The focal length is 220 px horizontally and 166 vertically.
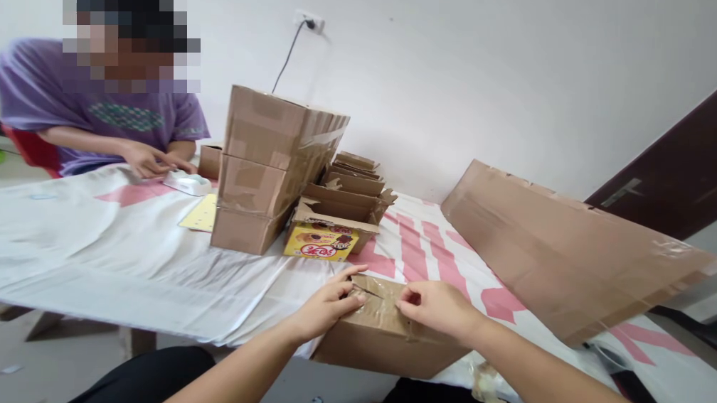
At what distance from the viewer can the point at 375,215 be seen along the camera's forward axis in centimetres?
63.3

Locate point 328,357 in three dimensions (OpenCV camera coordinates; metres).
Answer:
(-0.043, 0.317, 0.343)

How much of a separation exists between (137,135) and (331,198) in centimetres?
77.0

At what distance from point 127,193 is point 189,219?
20.5 cm

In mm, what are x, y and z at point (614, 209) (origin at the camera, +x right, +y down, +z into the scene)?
(1831, 68, 1381)

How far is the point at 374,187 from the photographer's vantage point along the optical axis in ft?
2.649

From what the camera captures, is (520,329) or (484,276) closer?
(520,329)

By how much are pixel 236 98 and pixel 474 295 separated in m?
0.812

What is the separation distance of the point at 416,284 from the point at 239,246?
0.414 meters

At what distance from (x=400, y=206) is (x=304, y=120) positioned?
0.871 meters

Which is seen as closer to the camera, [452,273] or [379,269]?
[379,269]

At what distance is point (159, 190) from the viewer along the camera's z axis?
2.333 ft

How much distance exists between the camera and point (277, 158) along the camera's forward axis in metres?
0.407

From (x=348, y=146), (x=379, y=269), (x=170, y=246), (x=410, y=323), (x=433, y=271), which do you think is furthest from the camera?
(x=348, y=146)

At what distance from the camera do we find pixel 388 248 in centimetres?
72.3

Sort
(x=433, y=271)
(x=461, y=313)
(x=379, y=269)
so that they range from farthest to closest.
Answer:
1. (x=433, y=271)
2. (x=379, y=269)
3. (x=461, y=313)

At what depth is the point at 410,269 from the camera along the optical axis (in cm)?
65.6

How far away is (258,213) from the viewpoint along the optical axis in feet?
1.572

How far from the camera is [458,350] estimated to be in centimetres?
30.3

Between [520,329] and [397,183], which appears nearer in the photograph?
[520,329]

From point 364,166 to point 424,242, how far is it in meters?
0.563

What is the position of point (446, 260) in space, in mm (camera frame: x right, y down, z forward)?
(318, 276, 756)

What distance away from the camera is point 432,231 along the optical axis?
0.952 metres
